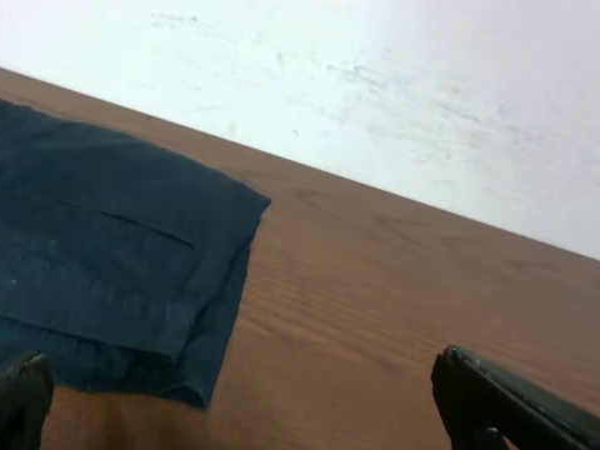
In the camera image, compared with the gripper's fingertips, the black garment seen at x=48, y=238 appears higher.
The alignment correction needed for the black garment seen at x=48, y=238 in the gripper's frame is 130 mm left and 54 mm down.
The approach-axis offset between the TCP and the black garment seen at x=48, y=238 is 168 mm.
